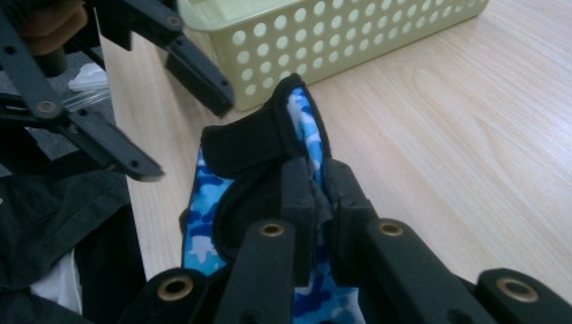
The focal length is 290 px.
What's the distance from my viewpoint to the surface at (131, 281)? 0.270 m
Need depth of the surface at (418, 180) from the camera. 0.200 m
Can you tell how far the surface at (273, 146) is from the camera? 0.098 m
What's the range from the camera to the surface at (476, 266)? 0.166 m
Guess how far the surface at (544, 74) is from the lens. 0.243 m
